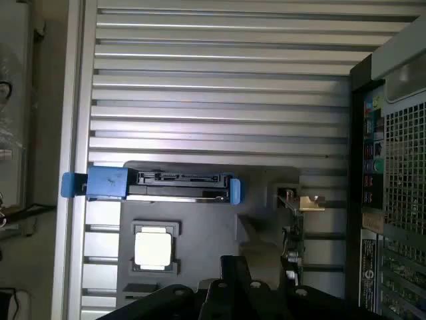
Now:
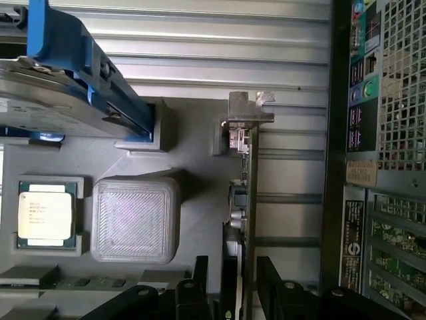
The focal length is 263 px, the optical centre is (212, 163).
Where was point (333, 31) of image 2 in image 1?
[351, 119]
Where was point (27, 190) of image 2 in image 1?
[140, 231]
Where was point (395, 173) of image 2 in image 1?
[395, 228]
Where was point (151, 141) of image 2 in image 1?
[230, 201]
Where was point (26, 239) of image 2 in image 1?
[139, 265]
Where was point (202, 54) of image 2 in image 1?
[257, 133]
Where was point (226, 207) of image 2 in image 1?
[276, 242]
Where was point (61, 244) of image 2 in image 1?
[163, 268]
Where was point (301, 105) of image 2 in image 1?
[328, 168]
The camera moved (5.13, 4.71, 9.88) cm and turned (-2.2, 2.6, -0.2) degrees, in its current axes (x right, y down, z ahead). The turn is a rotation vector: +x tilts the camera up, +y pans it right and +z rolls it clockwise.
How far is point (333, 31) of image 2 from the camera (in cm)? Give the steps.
In image 1: (351, 119)
Lens distortion: small
Without the rotation = (351, 119) rotated by (2.2, -2.6, 0.2) degrees = (337, 110)
Shift in y = 110 - 31 = 79 px
Pixels from centre = 110 - 163 = -53 px
Depth = (focal length * move down - pixels from centre * move ahead) / shift = (263 * 4.71 - (-53) * 9.88) / 79 = (1238.73 - (-523.64)) / 79 = 1762.37 / 79 = 22.3 cm
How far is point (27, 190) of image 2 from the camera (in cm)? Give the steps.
In image 1: (140, 231)
Lens distortion: small
Without the rotation = (140, 231) rotated by (2.2, -2.6, 0.2) degrees = (128, 221)
Shift in x = 128 - 27 = 101 px
Pixels from centre = 128 - 212 = -84 px
Depth = (focal length * move right - pixels from centre * move ahead) / shift = (263 * 5.13 - (-84) * 9.88) / 101 = (1349.19 - (-829.92)) / 101 = 2179.11 / 101 = 21.6 cm
